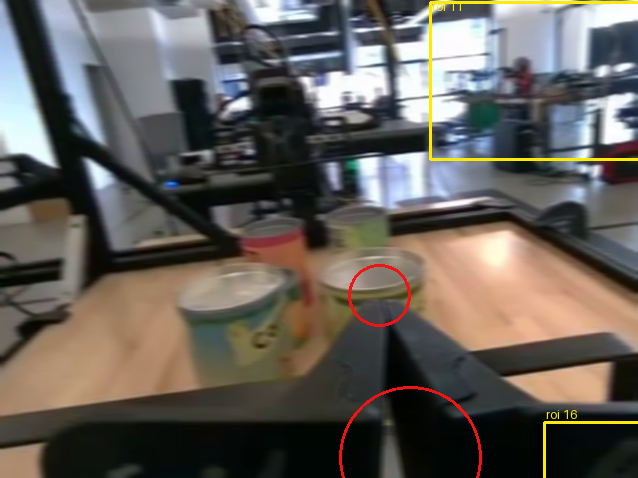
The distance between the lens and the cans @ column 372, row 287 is 0.25 metres.
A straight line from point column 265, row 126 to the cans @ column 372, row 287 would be 0.36 metres long.
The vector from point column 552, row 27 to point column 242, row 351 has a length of 5.71 metres.
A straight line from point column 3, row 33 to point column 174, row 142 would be 2.61 metres long.
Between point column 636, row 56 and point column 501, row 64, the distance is 1.35 metres.
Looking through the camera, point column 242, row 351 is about 0.25 metres away.
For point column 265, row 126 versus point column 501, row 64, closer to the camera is point column 265, row 126.
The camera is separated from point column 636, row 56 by 3.85 metres.
